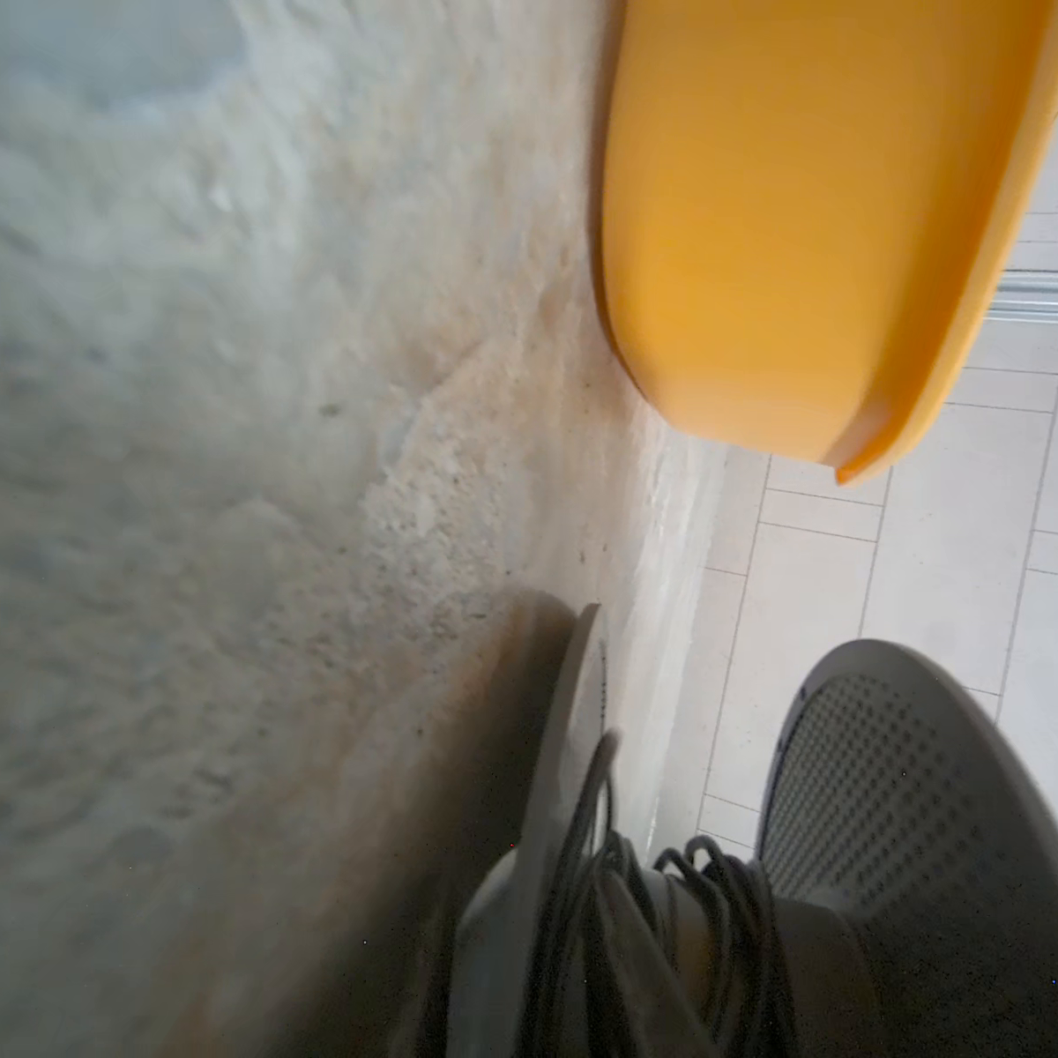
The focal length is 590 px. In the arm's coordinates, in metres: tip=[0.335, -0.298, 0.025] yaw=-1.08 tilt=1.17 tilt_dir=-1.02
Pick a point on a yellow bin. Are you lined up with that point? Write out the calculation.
Yellow bin: pixel (824, 148)
Where the gripper would land, going straight down: (417, 869)
Error right in the picture ≈ 0.055 m
Error up in the picture ≈ 0.102 m
Picture right, in the arm's axes = (cos(yaw), sin(yaw)) = (cos(-1.08), sin(-1.08)) = (0.471, -0.882)
Picture up, in the arm's axes = (-sin(yaw), cos(yaw)) = (0.882, 0.471)
Move = error right · picture right + error up · picture up = 0.055 · (0.471, -0.882) + 0.102 · (0.882, 0.471) = (0.116, 0.000) m
New position = tip + move = (0.335, -0.298) + (0.116, 0.000) = (0.451, -0.298) m
Length of the move = √(0.116² + 0.000²) = 0.116 m
Lined up (within 0.02 m)? 0.116 ≥ 0.02, so no
